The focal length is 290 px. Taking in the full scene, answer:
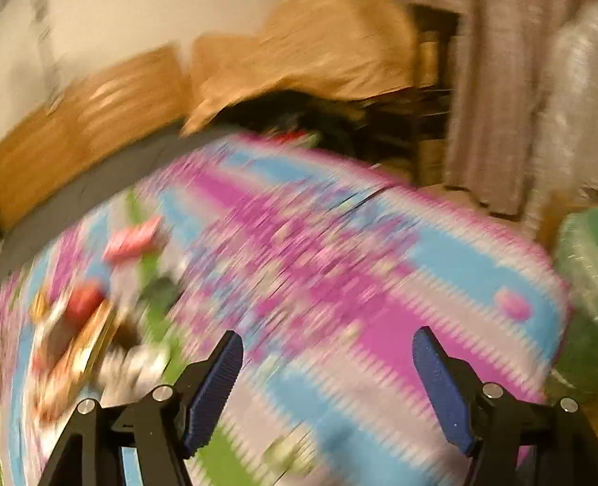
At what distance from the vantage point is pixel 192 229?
48.9 centimetres

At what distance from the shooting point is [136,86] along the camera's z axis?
1.349m

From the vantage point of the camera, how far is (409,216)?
374 millimetres

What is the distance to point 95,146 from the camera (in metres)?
1.331

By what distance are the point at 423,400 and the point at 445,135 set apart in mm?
1411

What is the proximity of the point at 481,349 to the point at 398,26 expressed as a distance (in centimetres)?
172.5

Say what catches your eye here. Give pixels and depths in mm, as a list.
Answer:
- patterned bedspread (327, 245): 365 mm

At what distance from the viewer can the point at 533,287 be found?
237mm

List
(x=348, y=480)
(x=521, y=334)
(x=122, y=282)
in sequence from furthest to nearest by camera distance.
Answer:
(x=122, y=282) → (x=521, y=334) → (x=348, y=480)

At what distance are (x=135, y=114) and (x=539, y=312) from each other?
192.9cm

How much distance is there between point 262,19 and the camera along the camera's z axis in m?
1.544

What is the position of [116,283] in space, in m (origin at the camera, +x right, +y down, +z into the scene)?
(-0.322, 0.064, 0.425)

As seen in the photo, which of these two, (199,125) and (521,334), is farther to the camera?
(199,125)

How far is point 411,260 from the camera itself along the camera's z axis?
0.311 meters

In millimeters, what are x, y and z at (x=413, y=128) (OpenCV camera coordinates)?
(545, -568, 1246)

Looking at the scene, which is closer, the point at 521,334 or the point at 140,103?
the point at 521,334

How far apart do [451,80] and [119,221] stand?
1465 millimetres

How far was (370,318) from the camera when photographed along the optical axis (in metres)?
0.265
